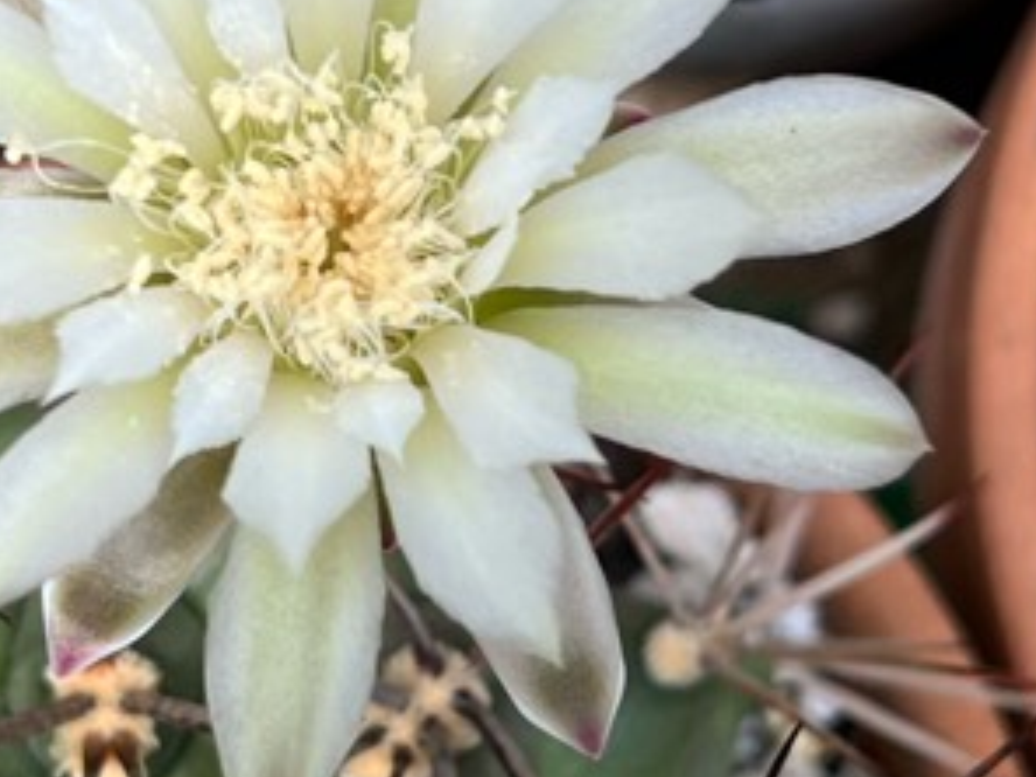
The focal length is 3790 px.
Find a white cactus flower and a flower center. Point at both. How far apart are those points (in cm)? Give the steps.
White cactus flower: at (330, 194), depth: about 15.8 cm
Flower center: at (320, 211), depth: about 15.8 cm
Offset in the image plane: about 0.1 cm
Depth offset = 15.8 - 15.8 = 0.0 cm
Distance = sqrt(offset in the image plane^2 + depth offset^2) = sqrt(0.1^2 + 0.0^2) = 0.1 cm
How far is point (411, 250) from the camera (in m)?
0.158
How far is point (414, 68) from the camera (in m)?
0.158
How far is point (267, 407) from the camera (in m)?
0.155
